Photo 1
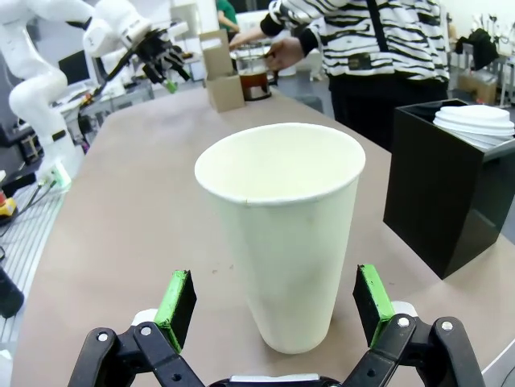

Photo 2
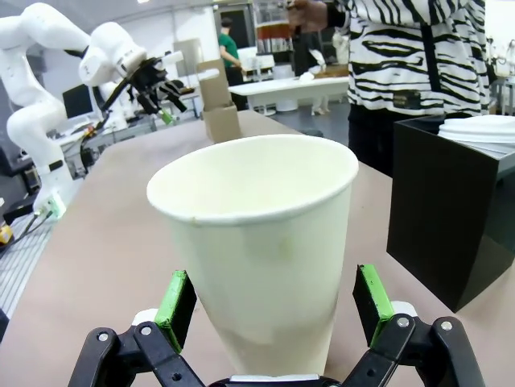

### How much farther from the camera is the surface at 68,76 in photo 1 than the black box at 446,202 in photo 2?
244.9 cm

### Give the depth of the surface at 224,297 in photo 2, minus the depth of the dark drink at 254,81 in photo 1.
-71.1 cm

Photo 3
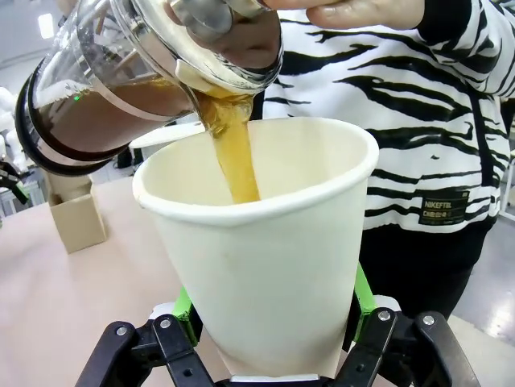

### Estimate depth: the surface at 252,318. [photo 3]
8.8 cm

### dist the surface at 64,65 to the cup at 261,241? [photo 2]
664.5 cm

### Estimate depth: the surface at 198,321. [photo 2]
25.2 cm

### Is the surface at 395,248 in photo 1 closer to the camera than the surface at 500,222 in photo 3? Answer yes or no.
yes

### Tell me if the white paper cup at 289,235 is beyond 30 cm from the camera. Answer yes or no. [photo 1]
no

